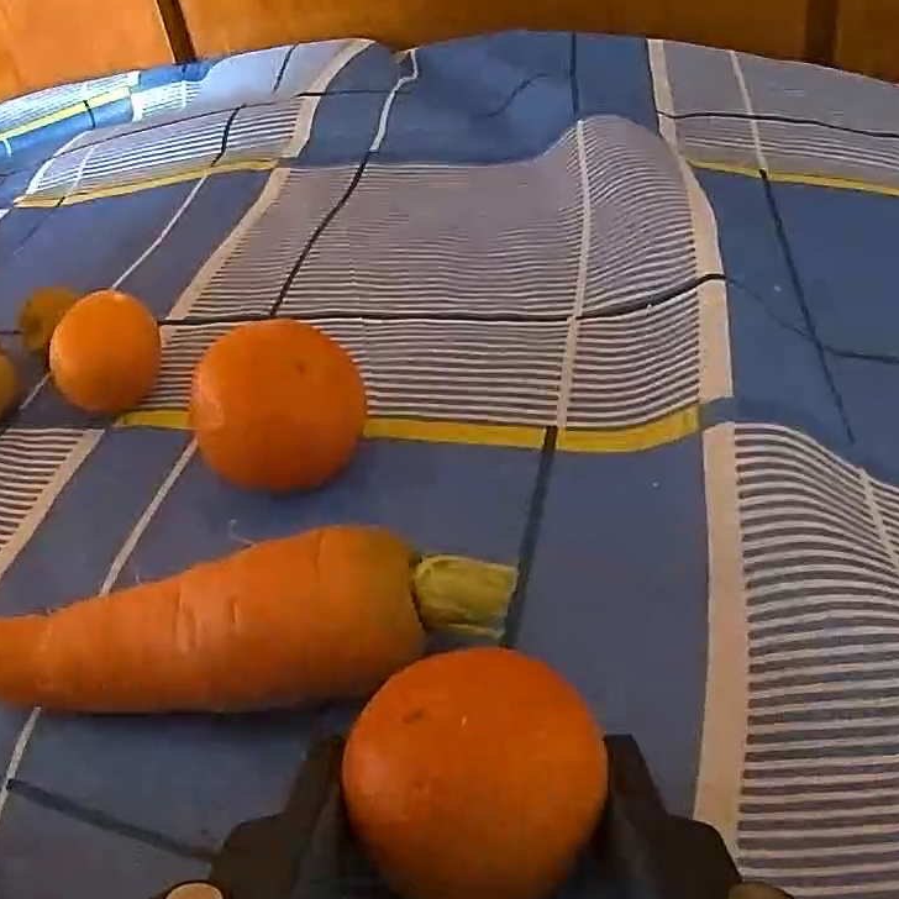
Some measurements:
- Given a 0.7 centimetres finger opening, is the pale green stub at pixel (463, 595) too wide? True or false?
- True.
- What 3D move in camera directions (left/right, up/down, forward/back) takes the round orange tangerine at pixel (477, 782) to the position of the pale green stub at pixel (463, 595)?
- Left by 0.2 centimetres / up by 2.2 centimetres / forward by 3.6 centimetres.
